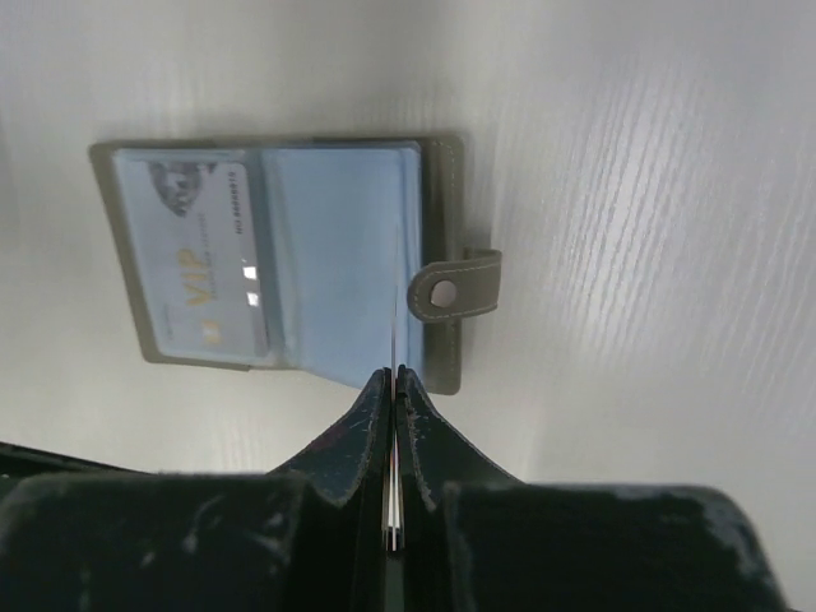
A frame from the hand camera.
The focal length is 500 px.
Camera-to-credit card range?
Roughly 204mm.
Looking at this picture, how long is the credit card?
Roughly 93mm.
